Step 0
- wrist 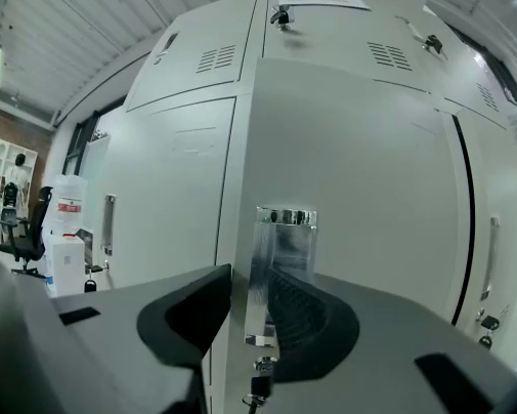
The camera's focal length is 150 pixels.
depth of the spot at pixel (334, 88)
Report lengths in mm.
Looking through the camera, the spot at pixel (334, 88) is about 142 millimeters away.
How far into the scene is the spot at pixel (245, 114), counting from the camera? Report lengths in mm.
The camera depth at the spot at pixel (245, 114) is 166 millimeters.
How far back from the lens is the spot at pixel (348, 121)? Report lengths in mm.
The z-distance from the camera to the spot at pixel (348, 121) is 140 millimeters.
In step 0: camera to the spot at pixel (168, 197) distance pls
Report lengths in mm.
The range from the camera to the spot at pixel (168, 197) is 182 millimeters.
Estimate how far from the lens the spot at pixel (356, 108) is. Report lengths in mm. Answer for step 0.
The spot at pixel (356, 108) has a depth from the camera of 137 millimeters.
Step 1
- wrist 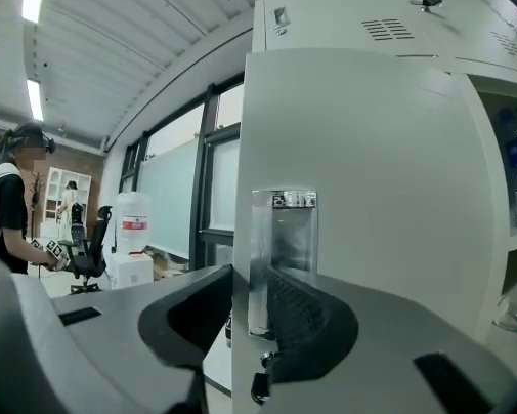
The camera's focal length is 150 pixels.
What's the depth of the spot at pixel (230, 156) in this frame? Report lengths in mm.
The camera is separated from the spot at pixel (230, 156) by 1249 millimeters.
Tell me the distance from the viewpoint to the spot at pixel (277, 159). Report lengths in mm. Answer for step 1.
The spot at pixel (277, 159) lies at roughly 120 millimeters from the camera.
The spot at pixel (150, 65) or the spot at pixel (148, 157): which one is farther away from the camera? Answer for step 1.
Between the spot at pixel (150, 65) and the spot at pixel (148, 157), the object deeper in the scene is the spot at pixel (148, 157).
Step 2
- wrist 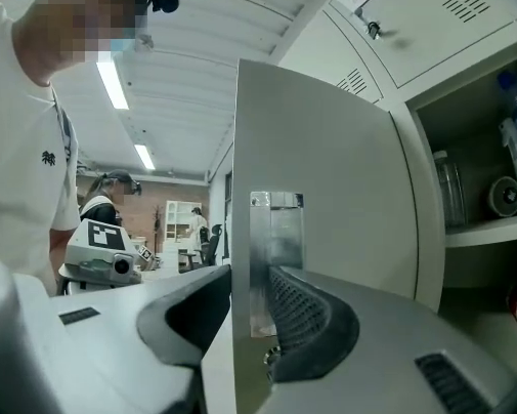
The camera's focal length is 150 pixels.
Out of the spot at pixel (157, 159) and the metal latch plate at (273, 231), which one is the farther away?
For the spot at pixel (157, 159) versus the metal latch plate at (273, 231), the deeper object is the spot at pixel (157, 159).
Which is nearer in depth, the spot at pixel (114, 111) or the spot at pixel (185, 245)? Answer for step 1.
Between the spot at pixel (185, 245) and the spot at pixel (114, 111), the nearer to the camera turns out to be the spot at pixel (185, 245).
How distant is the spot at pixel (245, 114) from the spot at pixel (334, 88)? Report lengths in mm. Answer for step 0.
Between the spot at pixel (334, 88) and the spot at pixel (245, 114), the distance is 112 millimeters.
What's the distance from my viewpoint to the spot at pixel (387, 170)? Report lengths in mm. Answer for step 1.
The distance from the camera to the spot at pixel (387, 170) comes out to 112 millimeters.
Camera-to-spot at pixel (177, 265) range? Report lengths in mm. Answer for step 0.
In camera coordinates, the spot at pixel (177, 265) has a depth of 172 millimeters.
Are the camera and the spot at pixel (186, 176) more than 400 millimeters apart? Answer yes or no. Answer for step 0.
No
